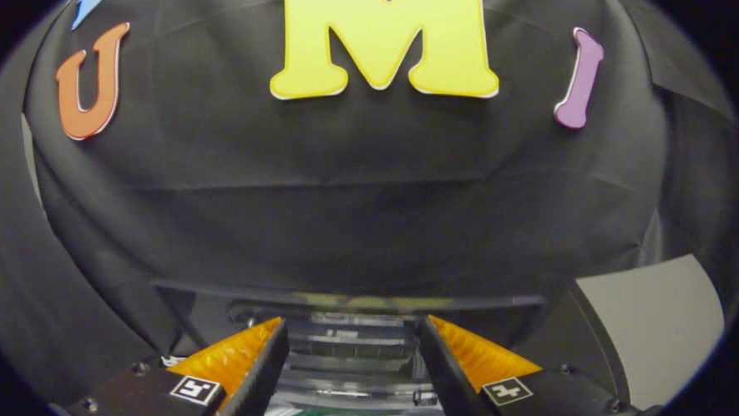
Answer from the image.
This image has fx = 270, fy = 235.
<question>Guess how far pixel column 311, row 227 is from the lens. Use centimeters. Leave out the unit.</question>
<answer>52.5</answer>
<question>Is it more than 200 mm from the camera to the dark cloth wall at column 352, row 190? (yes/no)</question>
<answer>yes</answer>
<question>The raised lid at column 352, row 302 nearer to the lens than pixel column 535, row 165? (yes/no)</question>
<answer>yes</answer>
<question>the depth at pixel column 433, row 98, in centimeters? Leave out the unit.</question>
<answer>39.8</answer>
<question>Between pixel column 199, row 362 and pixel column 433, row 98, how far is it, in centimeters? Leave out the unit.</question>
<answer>46.2</answer>
